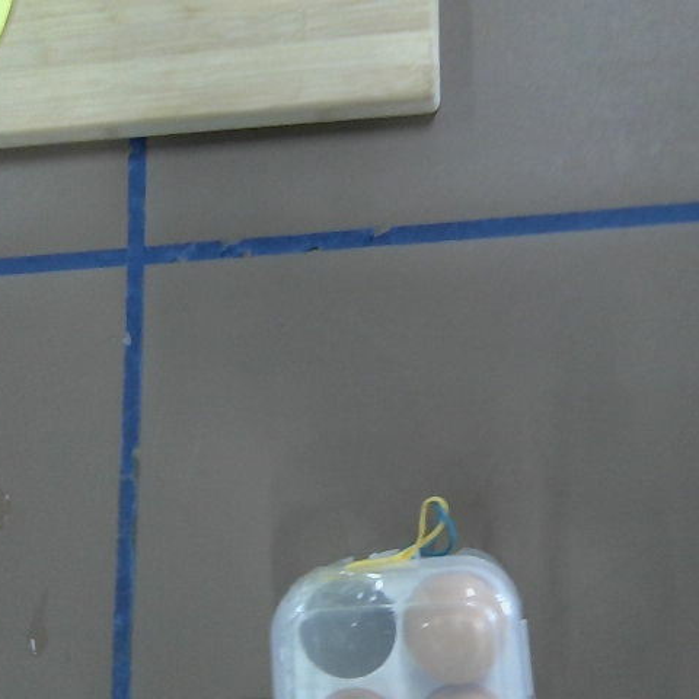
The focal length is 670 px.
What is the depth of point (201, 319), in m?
0.353
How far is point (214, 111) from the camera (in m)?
0.351
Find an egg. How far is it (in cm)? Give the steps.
Pixel: (455, 618)
Opposite edges: (404, 628), (504, 628)
Apparent size = 504 - 404 = 100 px
True size ≈ 4.1 cm
Depth = focal length · true size / apparent size = 670 · 4.1 / 100 = 27.5 cm
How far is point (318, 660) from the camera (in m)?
0.281
